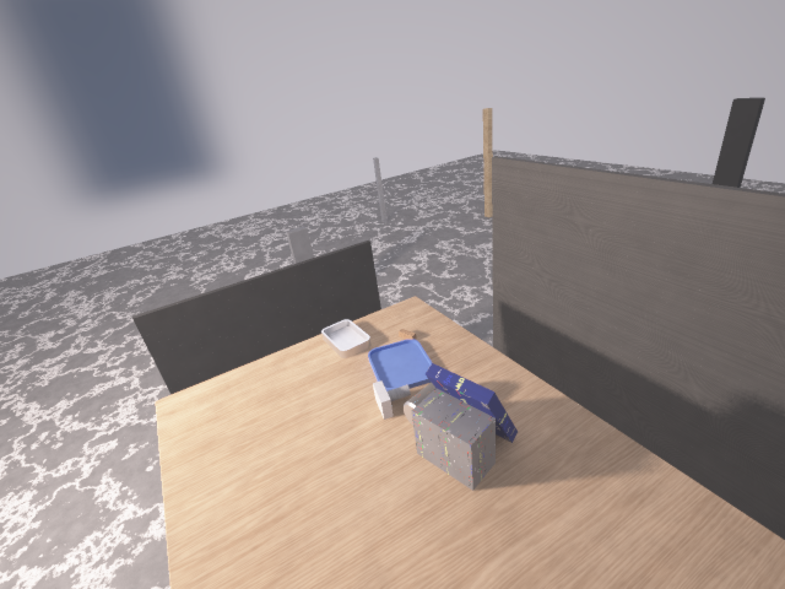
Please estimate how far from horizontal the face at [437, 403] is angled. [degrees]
0
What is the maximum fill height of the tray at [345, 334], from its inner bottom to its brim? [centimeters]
2.0
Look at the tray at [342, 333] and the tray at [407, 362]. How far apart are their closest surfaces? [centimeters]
3.0
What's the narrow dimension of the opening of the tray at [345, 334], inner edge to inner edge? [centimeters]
8.5
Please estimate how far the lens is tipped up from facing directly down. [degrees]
62
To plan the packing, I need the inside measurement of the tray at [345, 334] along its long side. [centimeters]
13.6
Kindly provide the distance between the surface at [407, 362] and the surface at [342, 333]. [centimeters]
25.5
